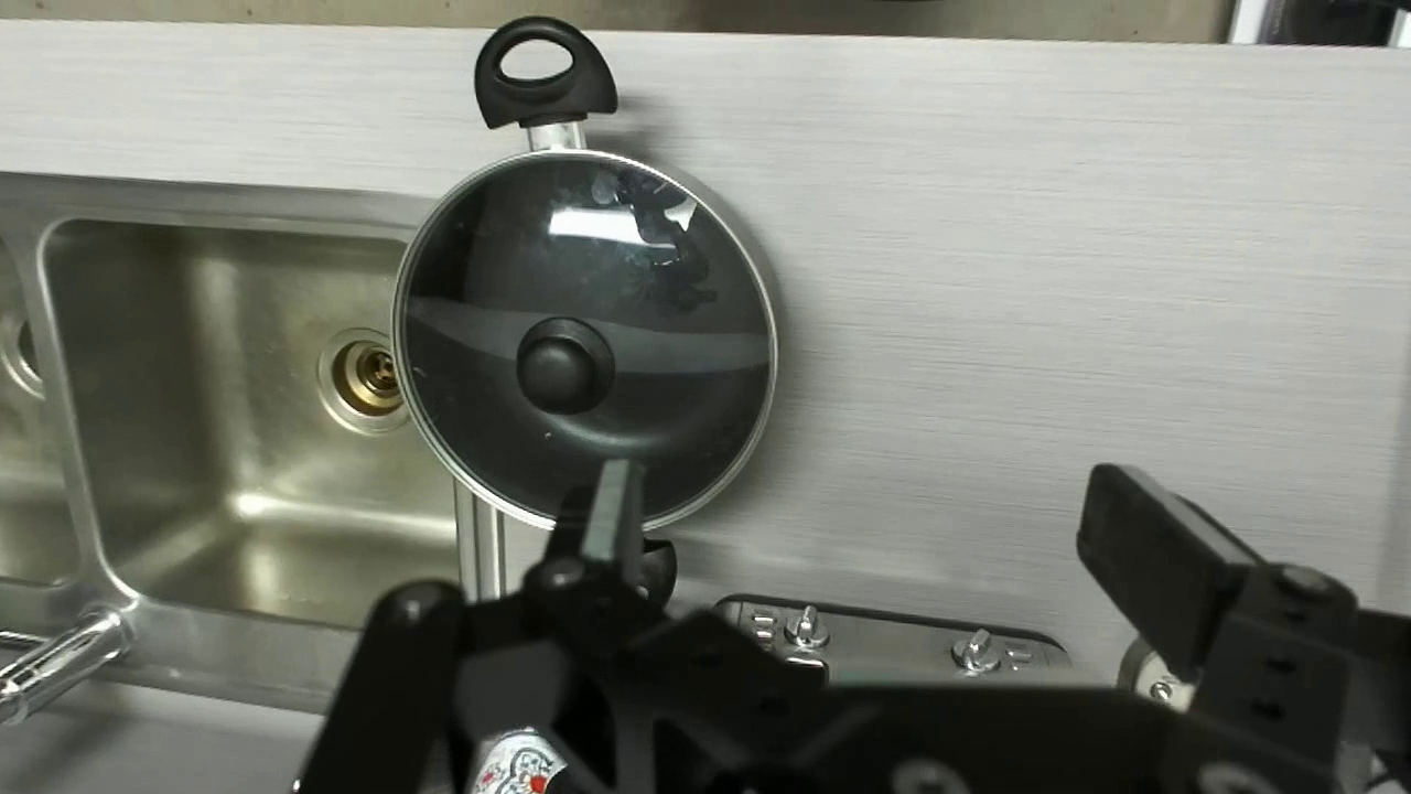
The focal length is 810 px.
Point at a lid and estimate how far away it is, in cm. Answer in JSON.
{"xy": [590, 341], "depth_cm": 46.0}
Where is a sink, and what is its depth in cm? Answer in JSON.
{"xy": [232, 652], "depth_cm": 76.3}
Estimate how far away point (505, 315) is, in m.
0.50
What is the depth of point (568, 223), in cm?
47.2
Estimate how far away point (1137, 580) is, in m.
0.14
